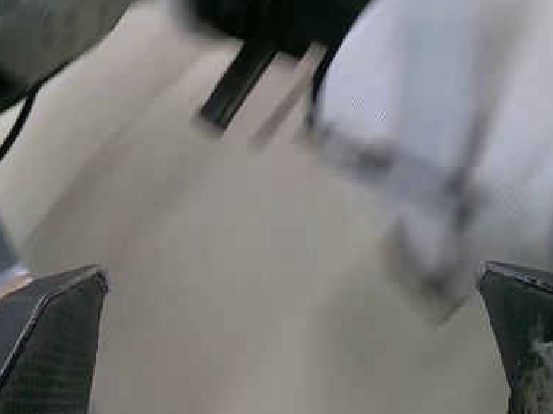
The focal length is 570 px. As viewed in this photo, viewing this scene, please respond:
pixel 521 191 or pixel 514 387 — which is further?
pixel 521 191

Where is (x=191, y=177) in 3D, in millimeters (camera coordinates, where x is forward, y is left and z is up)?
(286, 43, 14)

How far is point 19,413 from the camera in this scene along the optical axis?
64 mm

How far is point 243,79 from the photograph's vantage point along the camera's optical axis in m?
0.219

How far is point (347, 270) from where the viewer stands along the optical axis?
20.1 cm

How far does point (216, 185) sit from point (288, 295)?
82mm

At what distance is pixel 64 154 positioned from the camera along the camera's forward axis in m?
0.387

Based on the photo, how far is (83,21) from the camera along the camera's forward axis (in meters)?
0.260

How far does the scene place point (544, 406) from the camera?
8.1 centimetres

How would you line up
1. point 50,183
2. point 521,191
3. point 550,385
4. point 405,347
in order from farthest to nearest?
point 50,183 > point 405,347 > point 521,191 > point 550,385

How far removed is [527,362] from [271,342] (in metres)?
0.127

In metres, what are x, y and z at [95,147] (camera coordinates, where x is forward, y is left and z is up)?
(0.367, 0.118, 0.039)

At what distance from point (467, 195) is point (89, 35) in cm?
20.9

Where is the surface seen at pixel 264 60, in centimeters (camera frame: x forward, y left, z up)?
(21.9, 0.5, 5.5)

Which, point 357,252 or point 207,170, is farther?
point 207,170

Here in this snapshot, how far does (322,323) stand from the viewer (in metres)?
0.196

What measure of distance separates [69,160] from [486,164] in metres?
0.318

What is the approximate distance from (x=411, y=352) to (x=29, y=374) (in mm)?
127

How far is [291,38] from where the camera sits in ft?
0.685

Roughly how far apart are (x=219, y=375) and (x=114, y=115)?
0.737ft

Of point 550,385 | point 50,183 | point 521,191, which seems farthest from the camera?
point 50,183

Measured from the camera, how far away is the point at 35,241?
346 mm

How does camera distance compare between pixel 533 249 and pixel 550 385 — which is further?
pixel 533 249
